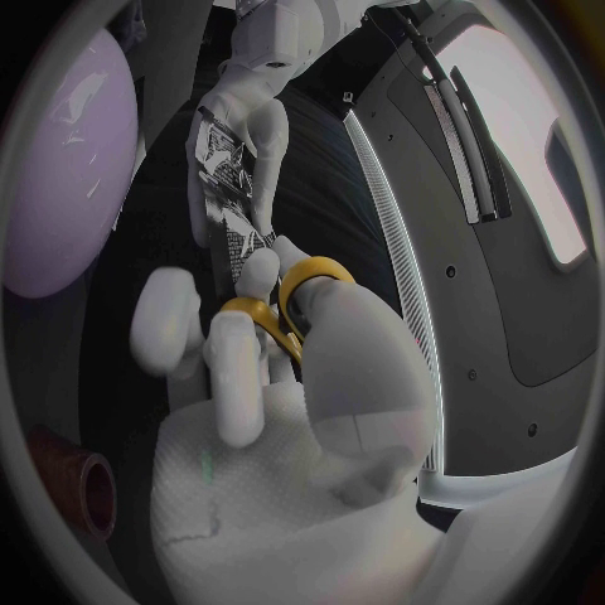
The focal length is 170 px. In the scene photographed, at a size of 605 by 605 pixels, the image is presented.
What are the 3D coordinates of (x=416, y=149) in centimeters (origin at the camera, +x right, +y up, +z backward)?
(113.4, 116.6, -113.4)

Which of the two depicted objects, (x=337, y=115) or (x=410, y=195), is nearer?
(x=410, y=195)

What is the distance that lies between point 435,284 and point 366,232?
0.65m

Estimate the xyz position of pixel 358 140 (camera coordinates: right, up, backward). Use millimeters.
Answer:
(806, 1710, -1782)

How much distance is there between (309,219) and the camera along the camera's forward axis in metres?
0.96

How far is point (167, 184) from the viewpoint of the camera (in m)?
0.55

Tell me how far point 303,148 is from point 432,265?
1.28m

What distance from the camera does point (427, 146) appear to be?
102.9cm

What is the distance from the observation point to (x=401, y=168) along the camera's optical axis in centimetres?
129.8

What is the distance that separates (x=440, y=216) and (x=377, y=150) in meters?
1.03

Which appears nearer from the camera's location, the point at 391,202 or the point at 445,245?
the point at 445,245

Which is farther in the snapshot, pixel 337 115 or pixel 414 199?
pixel 337 115

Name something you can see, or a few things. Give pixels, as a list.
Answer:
- packet (227, 189)
- brown tube (80, 474)

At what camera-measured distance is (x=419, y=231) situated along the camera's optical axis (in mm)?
1172

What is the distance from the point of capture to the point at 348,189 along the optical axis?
1.35 m

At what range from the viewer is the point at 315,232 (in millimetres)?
960

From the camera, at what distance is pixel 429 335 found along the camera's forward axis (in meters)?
1.06

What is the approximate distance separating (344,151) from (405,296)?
56.87 inches
